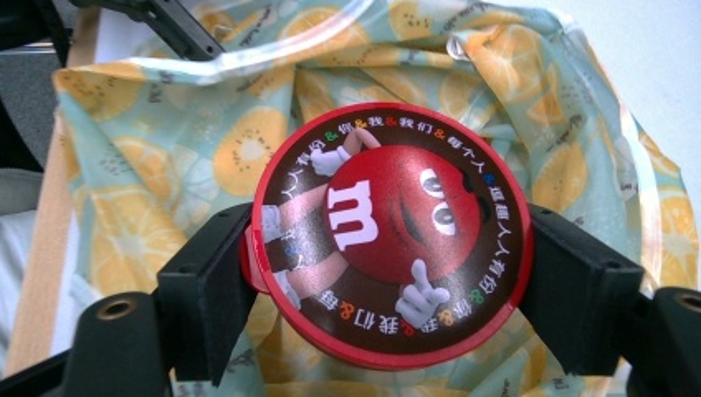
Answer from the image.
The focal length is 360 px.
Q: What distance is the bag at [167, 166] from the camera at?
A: 17.3 cm
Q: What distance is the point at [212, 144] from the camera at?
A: 18.4 cm
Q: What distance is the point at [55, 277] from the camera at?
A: 18.6 cm
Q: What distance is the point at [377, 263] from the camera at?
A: 7.8 cm
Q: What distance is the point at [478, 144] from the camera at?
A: 9.3 cm
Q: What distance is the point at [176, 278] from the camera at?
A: 6.5 cm
